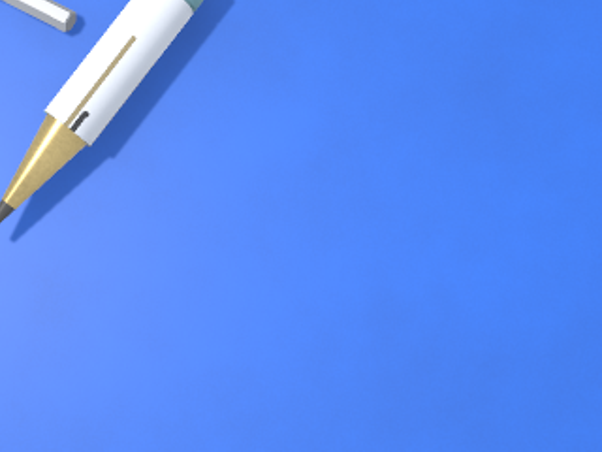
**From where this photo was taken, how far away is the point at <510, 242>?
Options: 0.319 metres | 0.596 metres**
0.319 metres

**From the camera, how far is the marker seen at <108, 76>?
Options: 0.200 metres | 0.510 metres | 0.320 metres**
0.320 metres

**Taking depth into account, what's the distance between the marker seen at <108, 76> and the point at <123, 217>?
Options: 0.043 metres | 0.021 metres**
0.043 metres

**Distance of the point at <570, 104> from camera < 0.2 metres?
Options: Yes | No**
No

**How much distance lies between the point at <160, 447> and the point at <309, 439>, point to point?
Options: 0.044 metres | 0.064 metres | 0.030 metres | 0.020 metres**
0.044 metres

